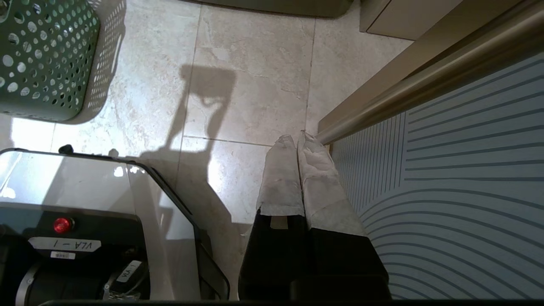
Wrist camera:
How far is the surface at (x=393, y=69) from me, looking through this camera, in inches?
14.3 in
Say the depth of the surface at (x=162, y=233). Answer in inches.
18.9 in
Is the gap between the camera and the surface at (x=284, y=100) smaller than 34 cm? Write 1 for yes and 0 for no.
0
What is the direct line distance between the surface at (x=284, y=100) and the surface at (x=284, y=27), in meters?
0.221 m
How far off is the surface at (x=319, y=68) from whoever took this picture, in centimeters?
80.8 cm
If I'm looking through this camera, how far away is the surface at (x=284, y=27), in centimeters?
81.0 cm
